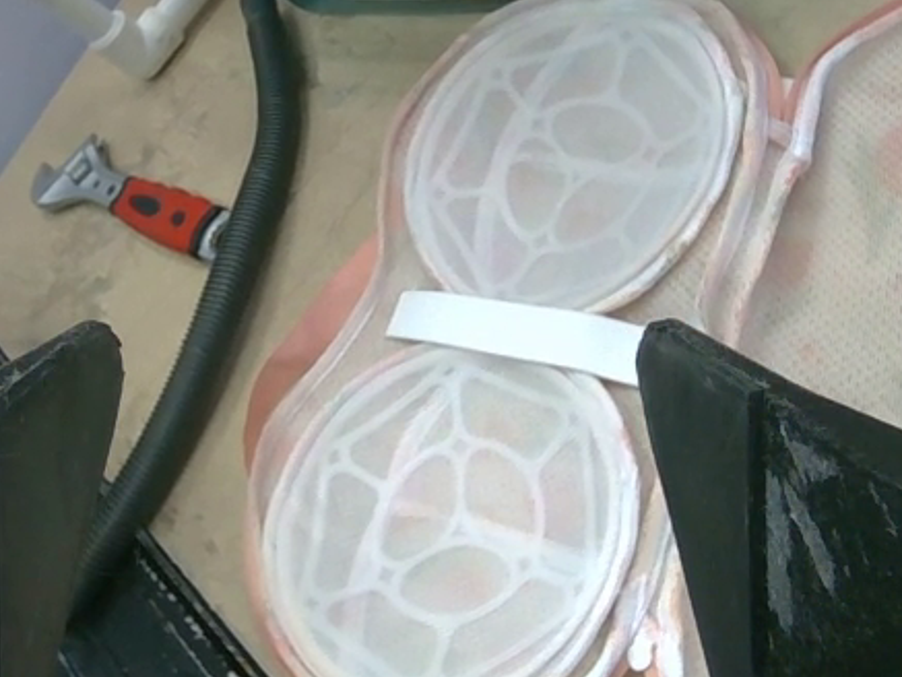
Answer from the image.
Query: After the red-handled wrench at [180, 219] and the white strap at [587, 343] trade places, the red-handled wrench at [180, 219] ends up on which side of where it started in the image, left or right?
Result: Right.
Query: If depth keying removed only the more distant of the white strap at [587, 343] and the red-handled wrench at [180, 219], would the red-handled wrench at [180, 219] disappear from the picture?
Result: Yes.
Query: Seen from the camera, in which direction would pushing the white strap at [587, 343] sideways first bring it nearer to the black hose at [168, 442]: right or left?
Result: Left.
Query: If a plan requires the black hose at [168, 442] to be right of the gripper in the camera view, is that requirement met?
Result: No.
Query: If the two objects were actually the same size, which would look bigger in the image, the white strap at [587, 343] or the red-handled wrench at [180, 219]?
Result: The white strap.
